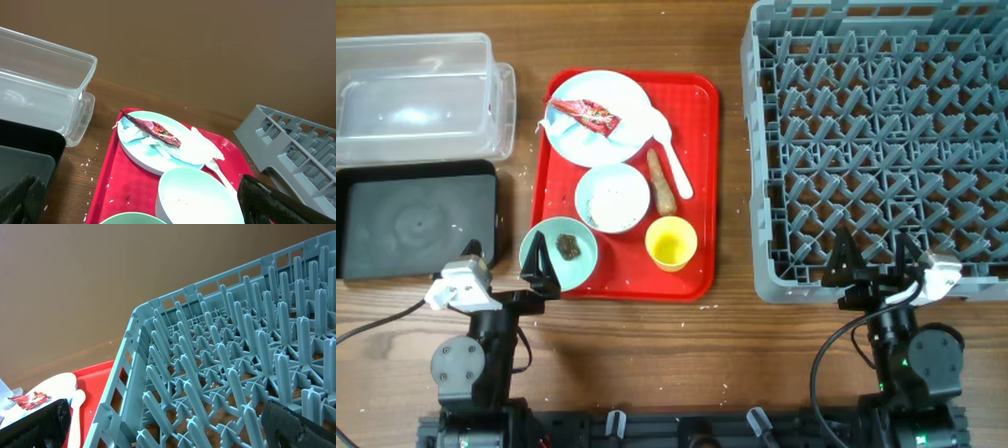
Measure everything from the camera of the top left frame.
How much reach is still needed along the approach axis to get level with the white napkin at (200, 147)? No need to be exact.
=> Approximately 27 cm.
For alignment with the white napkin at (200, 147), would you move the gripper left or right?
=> Right!
